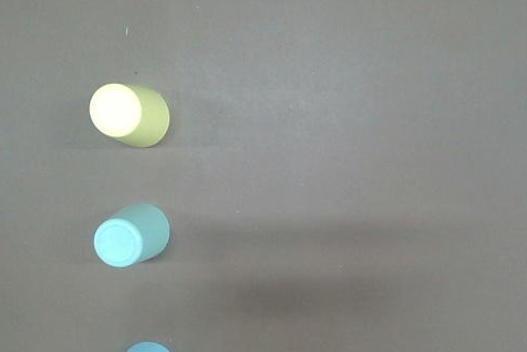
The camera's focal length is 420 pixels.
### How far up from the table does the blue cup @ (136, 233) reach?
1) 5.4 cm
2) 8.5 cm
2

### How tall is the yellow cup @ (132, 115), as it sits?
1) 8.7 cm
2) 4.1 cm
1

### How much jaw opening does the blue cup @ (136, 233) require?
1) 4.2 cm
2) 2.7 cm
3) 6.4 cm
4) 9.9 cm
3

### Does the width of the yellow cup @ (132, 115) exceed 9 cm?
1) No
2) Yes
1

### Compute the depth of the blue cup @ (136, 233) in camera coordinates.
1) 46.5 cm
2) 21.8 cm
1

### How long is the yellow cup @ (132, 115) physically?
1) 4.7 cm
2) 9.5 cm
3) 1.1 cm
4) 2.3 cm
2

